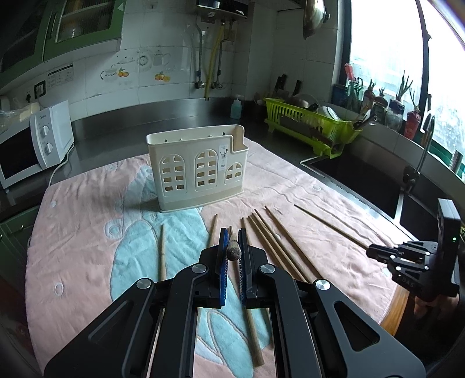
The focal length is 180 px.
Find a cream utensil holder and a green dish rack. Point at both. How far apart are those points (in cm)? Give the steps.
Cream utensil holder: at (198, 169), depth: about 31.5 cm
Green dish rack: at (313, 122), depth: about 68.5 cm
Difference in the image plane: about 47.8 cm
Depth difference = 68.5 - 31.5 = 37.0 cm
Total distance = sqrt(difference in the image plane^2 + depth difference^2) = sqrt(47.8^2 + 37.0^2) = 60.4 cm
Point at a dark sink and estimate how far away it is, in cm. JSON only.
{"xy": [357, 180], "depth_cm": 57.9}
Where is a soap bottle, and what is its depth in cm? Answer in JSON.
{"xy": [235, 108], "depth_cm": 108.0}
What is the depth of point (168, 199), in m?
0.326
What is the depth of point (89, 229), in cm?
26.1
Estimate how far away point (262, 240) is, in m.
0.303
